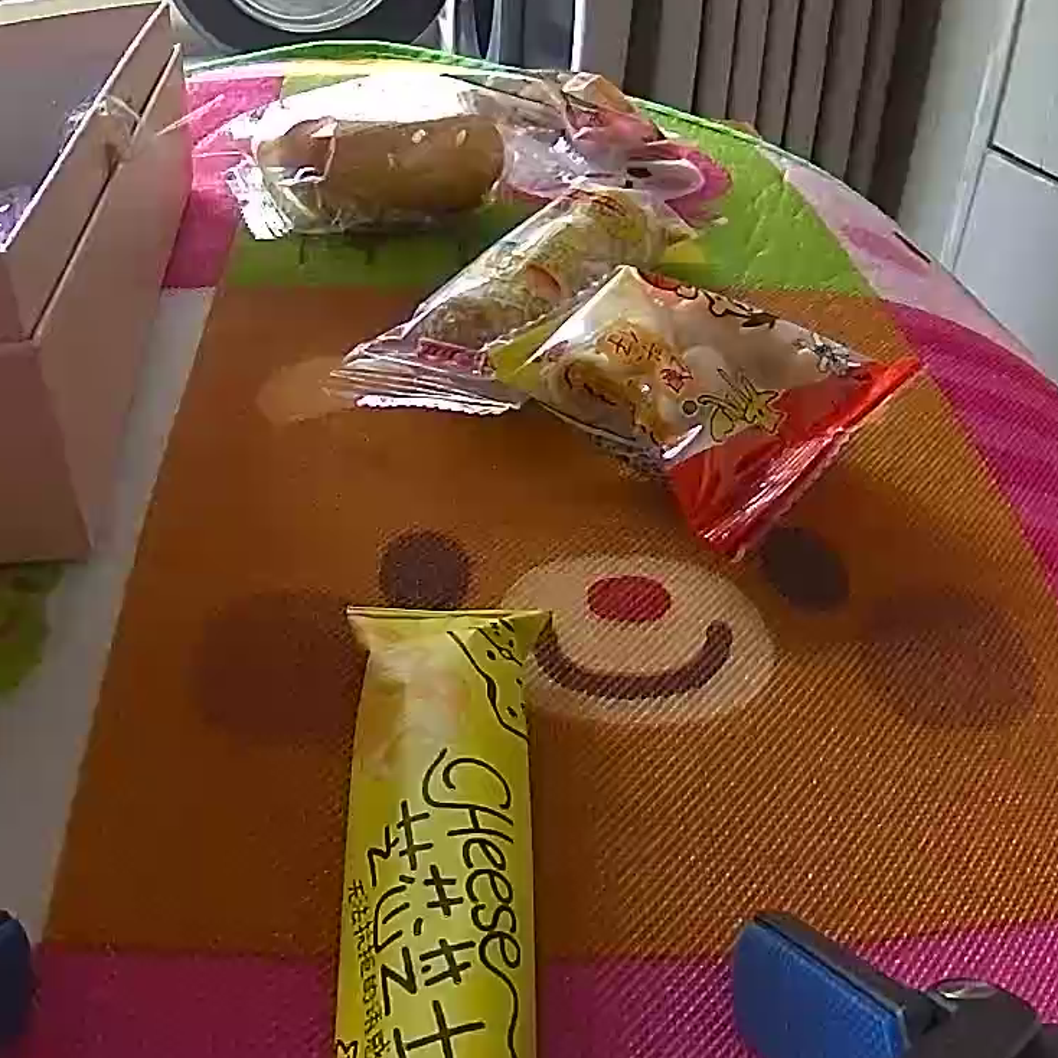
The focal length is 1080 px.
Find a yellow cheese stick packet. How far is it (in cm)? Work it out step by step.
Pixel: (440, 907)
Opposite edges: (340, 916), (533, 918)
Span in pixels = √((533 − 340)² + (918 − 916)²) = 193 px
True span ≈ 2.6 cm
Distance = focal length × true span / span in pixels = 1080 × 2.6 / 193 = 14.5 cm
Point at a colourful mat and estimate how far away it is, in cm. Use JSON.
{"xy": [869, 792], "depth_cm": 16.9}
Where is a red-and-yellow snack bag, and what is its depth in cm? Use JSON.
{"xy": [712, 389], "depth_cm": 21.0}
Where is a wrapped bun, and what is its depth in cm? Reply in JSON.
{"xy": [381, 153], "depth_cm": 28.5}
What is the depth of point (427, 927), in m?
0.13
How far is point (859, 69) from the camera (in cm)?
76.2
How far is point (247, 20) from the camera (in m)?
1.59
